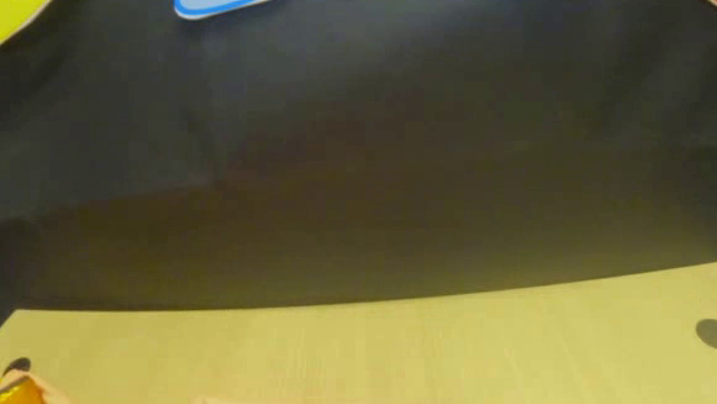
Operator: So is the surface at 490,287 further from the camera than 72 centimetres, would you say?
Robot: no
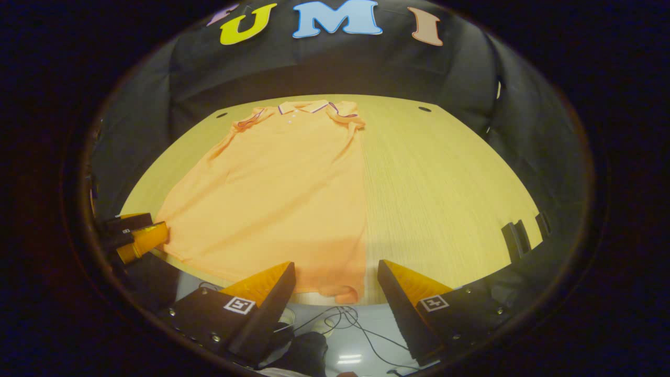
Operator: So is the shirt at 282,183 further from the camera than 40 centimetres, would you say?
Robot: no
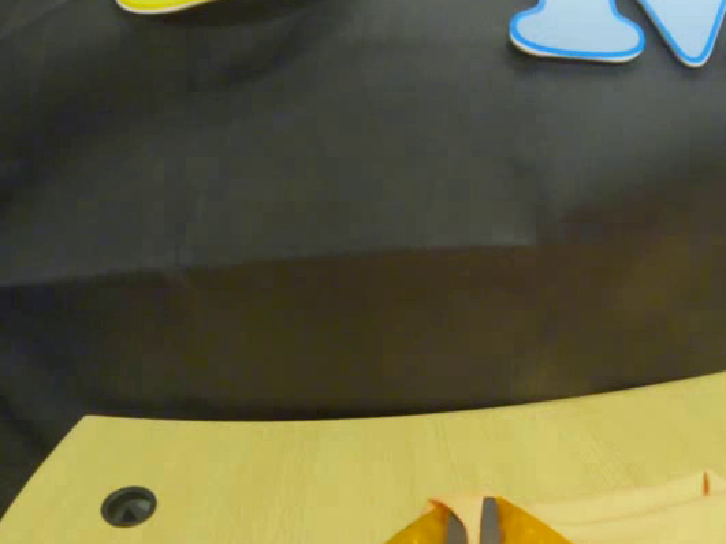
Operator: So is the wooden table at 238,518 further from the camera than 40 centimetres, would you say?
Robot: no
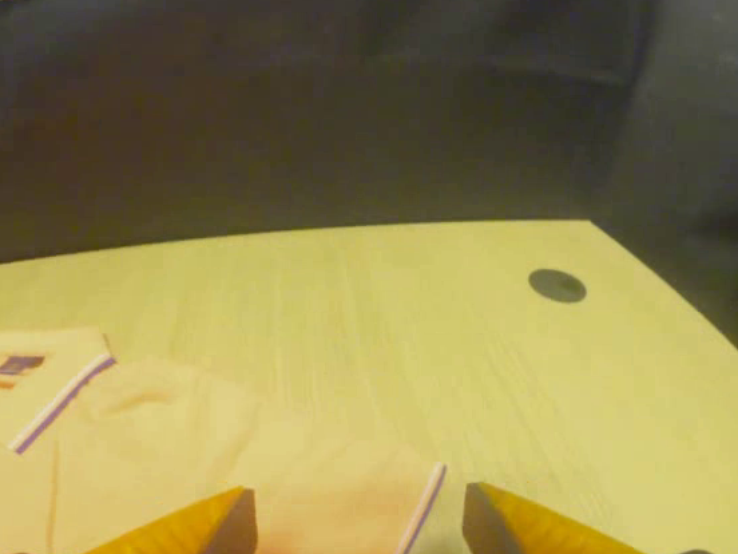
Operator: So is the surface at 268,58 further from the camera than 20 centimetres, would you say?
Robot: yes
